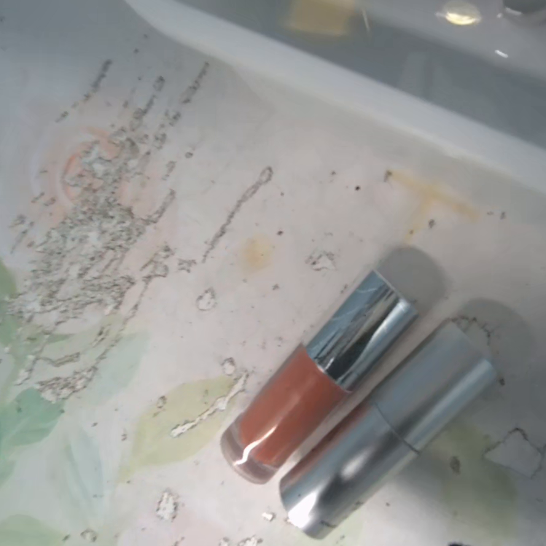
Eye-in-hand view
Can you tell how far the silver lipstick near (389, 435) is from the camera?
Somewhere near 12 centimeters.
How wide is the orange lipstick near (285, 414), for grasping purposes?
Around 2 centimeters, I'd say.
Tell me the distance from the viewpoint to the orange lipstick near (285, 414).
Looks like 13 centimeters.
